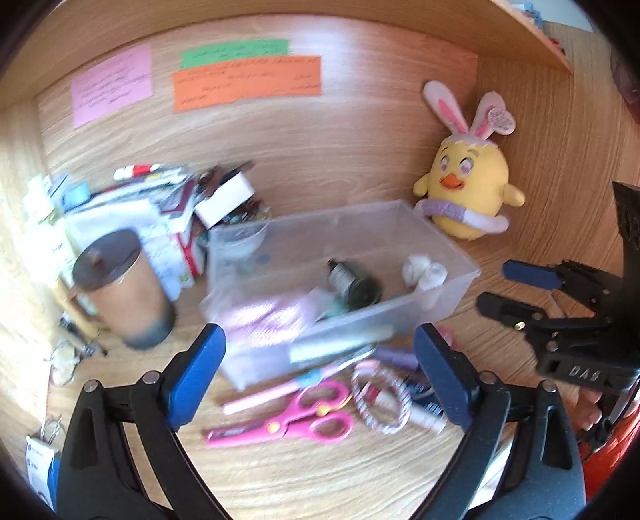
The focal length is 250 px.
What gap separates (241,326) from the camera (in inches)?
5.96

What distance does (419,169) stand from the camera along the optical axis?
422 millimetres

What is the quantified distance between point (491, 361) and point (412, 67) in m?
0.438

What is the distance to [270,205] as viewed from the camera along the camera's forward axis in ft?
1.253

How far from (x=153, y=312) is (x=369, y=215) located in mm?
287

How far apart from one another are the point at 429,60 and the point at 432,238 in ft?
1.034

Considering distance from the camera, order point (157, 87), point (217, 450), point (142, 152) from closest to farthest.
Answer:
1. point (217, 450)
2. point (157, 87)
3. point (142, 152)

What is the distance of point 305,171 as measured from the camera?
0.367 metres

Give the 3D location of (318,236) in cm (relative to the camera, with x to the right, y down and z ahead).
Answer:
(-0.2, -2.8, 31.6)

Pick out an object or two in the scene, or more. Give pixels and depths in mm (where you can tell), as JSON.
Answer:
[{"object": "patterned ring", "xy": [381, 394]}, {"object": "clear plastic bin", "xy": [448, 244]}, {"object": "yellow chick plush", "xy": [468, 188], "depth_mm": 311}, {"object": "dark lid", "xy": [113, 257], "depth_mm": 165}, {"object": "pink pen", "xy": [260, 397], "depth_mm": 186}, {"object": "dark green bottle", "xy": [354, 280], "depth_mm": 253}]

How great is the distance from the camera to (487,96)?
0.939 ft

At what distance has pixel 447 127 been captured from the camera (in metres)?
0.373

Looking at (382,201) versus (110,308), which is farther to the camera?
(382,201)

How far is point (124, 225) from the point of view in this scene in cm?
19.7

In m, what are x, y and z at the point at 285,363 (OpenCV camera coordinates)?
(-0.029, 0.088, 0.194)

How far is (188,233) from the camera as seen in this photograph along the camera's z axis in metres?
0.278

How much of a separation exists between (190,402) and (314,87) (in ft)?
1.208

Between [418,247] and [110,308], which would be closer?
[110,308]
